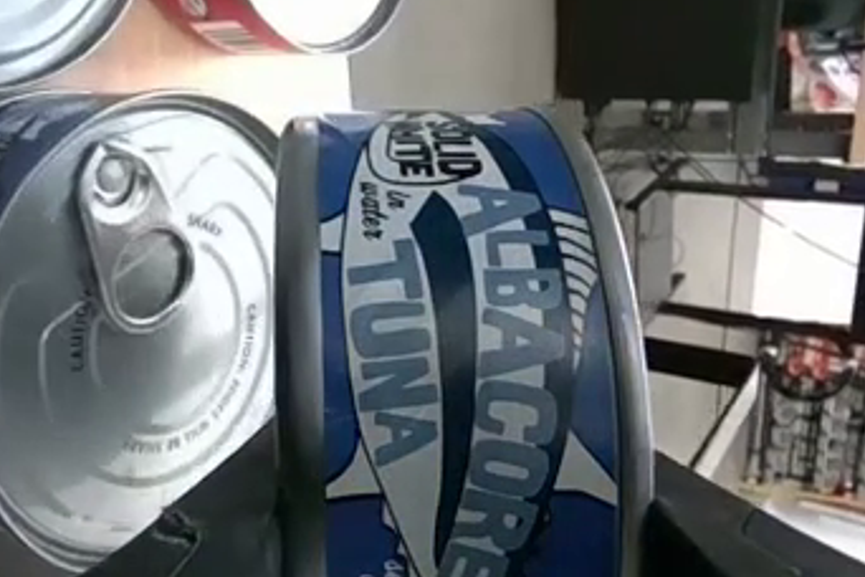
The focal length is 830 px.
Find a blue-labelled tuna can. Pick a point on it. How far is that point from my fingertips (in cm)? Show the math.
Where the fingertips would meet: pixel (451, 448), depth ≈ 10.9 cm
Blue-labelled tuna can: pixel (448, 428), depth ≈ 7.7 cm
Forward = object depth - fingertip depth = 7.7 - 10.9 = -3.2 cm
Right of the fingertips ≈ -0.3 cm
Down from the fingertips ≈ -0.7 cm
Straight-line distance = √(forward² + right² + down²) = √((-3.2)² + (-0.3)² + (-0.7)²) = 3.3 cm
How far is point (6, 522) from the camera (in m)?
0.124
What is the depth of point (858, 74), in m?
2.504
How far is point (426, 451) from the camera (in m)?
0.077
